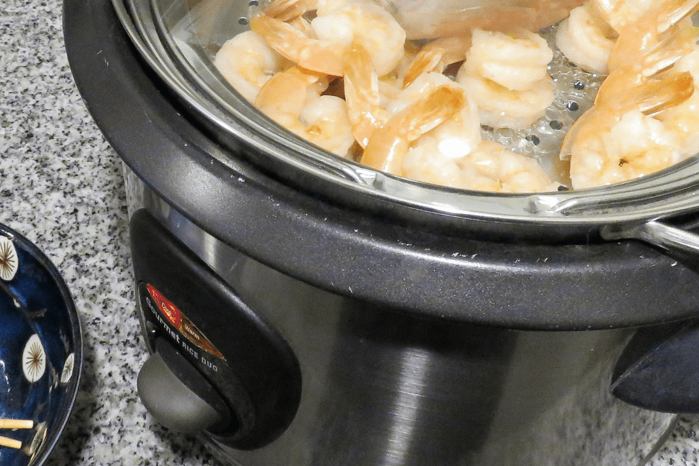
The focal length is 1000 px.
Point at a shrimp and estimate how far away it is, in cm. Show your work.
Location: (482, 11)
Opposite edges: (397, 14), (584, 1)
Size in pixels = √((584 − 397)² + (14 − 1)²) = 187 px
Actual size ≈ 6.7 cm
Distance from the camera = focal length × actual size / size in pixels = 1000 × 6.7 / 187 = 35.8 cm
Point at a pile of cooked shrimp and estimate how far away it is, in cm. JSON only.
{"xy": [473, 58], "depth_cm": 34.4}
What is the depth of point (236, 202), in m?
0.284
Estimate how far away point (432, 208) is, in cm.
27.0
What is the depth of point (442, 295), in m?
0.267
